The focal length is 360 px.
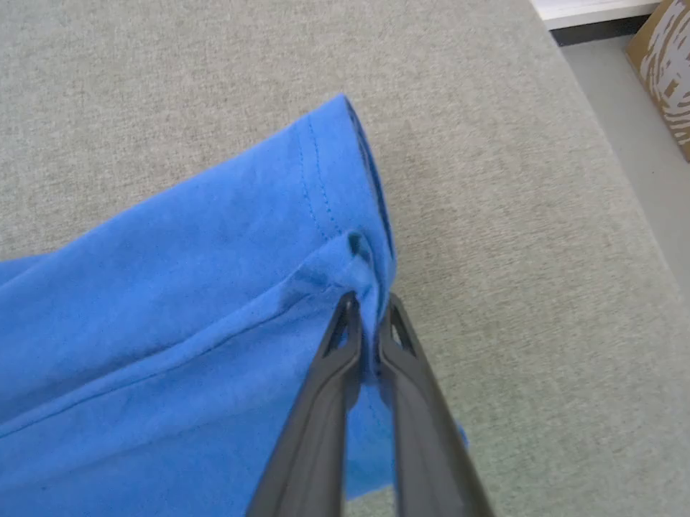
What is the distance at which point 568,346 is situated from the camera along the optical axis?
0.467 ft

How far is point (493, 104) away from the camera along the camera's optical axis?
173mm

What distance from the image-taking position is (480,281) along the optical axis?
148mm

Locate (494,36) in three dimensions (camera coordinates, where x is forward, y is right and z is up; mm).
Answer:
(186, 82, 123)

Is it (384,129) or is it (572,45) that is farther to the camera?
(572,45)

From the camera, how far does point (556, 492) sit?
5.13 inches

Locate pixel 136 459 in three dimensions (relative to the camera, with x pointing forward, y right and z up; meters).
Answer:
(0.122, -0.070, -0.068)

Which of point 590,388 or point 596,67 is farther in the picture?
point 596,67

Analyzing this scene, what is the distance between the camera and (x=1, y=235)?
6.05 inches

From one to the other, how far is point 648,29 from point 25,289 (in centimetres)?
85.4

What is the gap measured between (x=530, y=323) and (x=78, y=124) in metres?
0.22

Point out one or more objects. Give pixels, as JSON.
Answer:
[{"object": "white baseboard", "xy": [588, 9]}]

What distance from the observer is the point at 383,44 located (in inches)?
7.15

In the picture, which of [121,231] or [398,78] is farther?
[398,78]

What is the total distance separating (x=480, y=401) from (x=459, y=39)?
18.2cm

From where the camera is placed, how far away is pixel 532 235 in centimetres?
15.4

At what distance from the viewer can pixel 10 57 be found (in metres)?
0.18

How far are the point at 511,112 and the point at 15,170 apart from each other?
0.23 metres
